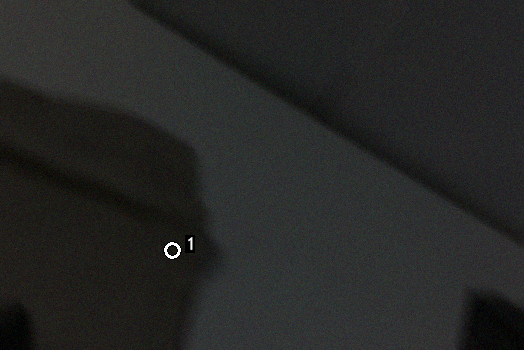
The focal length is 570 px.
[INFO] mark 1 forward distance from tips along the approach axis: 23 cm.
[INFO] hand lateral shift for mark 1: Left 4 cm.
